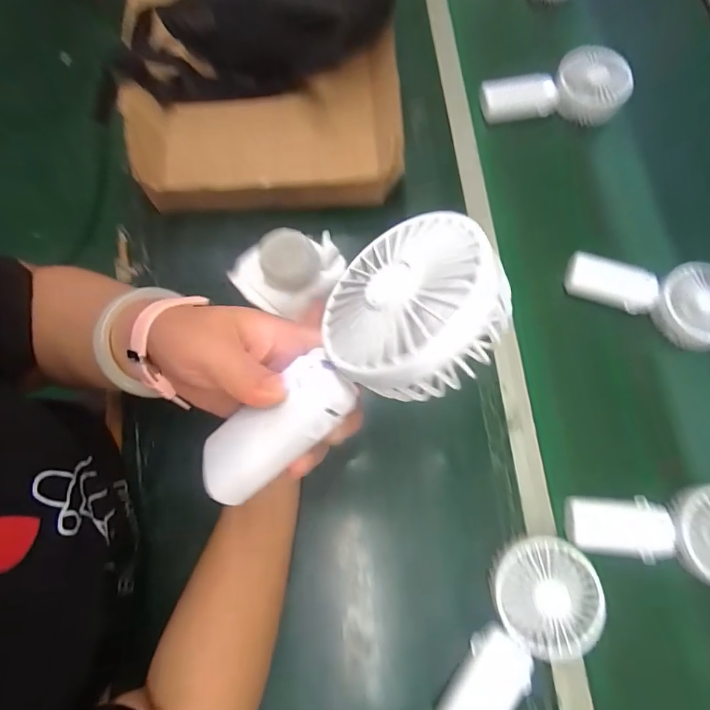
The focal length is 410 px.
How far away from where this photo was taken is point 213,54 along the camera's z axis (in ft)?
1.709

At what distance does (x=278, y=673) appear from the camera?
382 millimetres

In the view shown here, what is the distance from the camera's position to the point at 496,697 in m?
0.330

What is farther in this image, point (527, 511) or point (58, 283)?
point (527, 511)

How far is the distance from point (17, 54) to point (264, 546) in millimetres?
1707

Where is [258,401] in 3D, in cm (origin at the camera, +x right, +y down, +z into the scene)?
(-4.8, 2.4, 20.7)

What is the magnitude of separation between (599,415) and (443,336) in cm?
42.1

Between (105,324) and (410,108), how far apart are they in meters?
0.467

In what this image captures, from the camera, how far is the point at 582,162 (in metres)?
0.716

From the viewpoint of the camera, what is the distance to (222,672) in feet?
0.960

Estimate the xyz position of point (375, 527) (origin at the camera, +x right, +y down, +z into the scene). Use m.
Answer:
(0.022, 0.182, 0.432)

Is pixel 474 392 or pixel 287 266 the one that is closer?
pixel 287 266

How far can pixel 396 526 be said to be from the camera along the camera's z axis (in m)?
0.428

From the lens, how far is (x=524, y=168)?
735 mm

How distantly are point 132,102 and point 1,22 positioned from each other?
4.313 ft

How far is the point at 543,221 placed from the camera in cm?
77.5

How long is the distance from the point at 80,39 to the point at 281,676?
5.374 ft

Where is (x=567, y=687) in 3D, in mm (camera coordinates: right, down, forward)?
(192, 300, 365)

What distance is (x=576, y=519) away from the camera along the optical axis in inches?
15.45

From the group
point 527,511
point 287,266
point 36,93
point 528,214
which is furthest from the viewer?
point 36,93

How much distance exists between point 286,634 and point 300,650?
0.019m

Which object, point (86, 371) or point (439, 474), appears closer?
point (86, 371)

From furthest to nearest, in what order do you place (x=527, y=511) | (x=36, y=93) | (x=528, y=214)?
(x=36, y=93)
(x=528, y=214)
(x=527, y=511)
